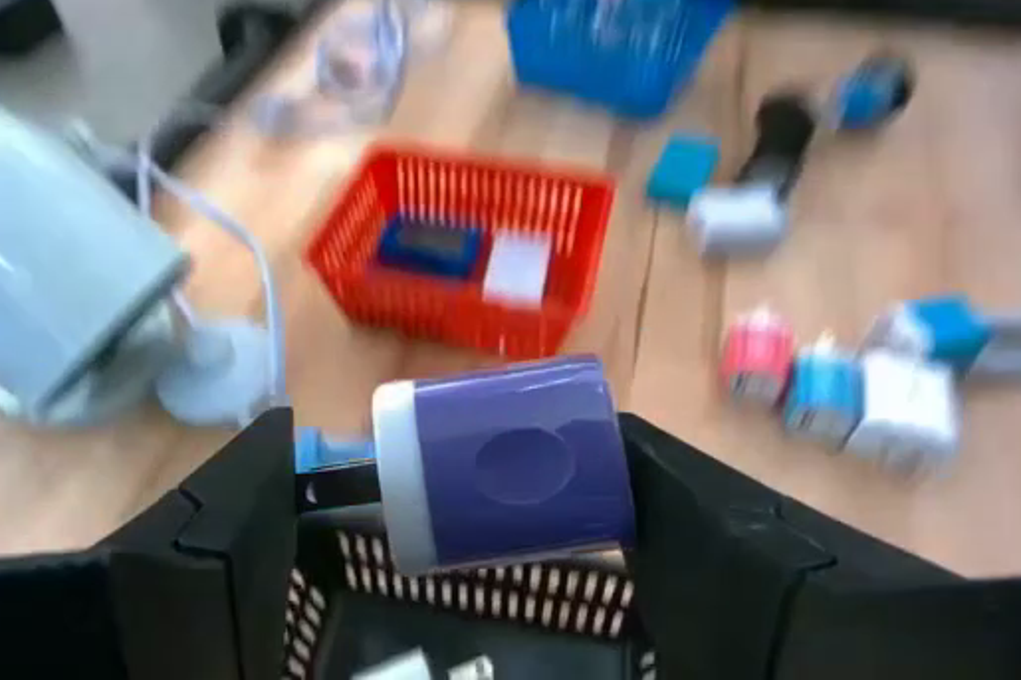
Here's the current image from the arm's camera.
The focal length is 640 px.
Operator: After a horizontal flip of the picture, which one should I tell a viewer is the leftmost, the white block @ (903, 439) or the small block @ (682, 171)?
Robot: the white block
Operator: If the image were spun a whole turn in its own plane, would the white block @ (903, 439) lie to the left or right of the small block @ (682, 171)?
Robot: right
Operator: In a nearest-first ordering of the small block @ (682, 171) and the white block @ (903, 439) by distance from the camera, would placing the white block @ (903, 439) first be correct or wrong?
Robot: correct
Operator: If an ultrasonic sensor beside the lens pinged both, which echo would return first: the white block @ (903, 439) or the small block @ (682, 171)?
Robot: the white block
